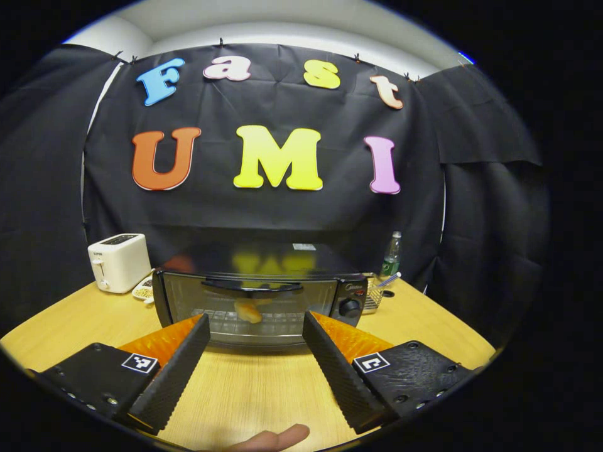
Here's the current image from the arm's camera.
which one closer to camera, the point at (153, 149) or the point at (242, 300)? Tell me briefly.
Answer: Pretty sure it's the point at (242, 300).
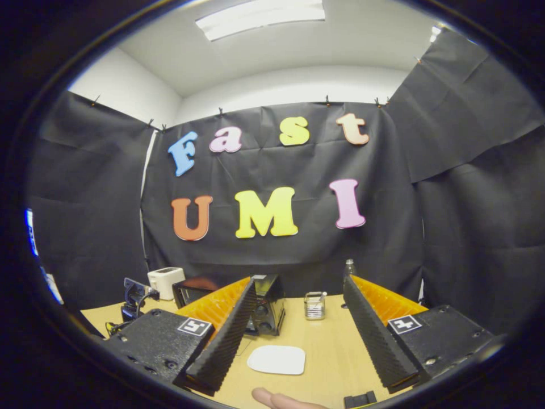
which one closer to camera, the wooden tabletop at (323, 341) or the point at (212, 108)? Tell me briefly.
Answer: Pretty sure it's the wooden tabletop at (323, 341).
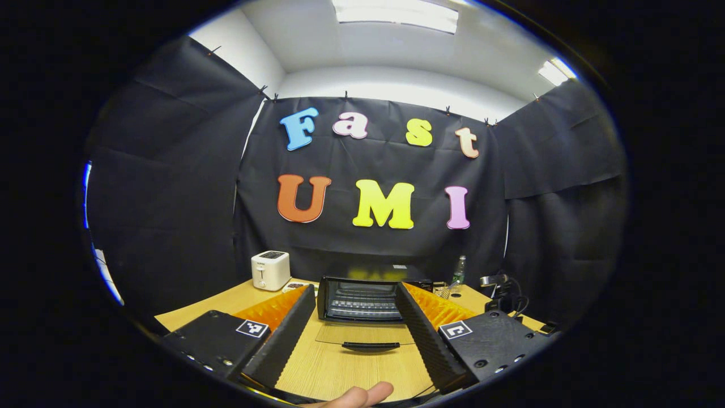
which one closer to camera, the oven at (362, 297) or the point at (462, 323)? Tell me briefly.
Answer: Pretty sure it's the point at (462, 323).
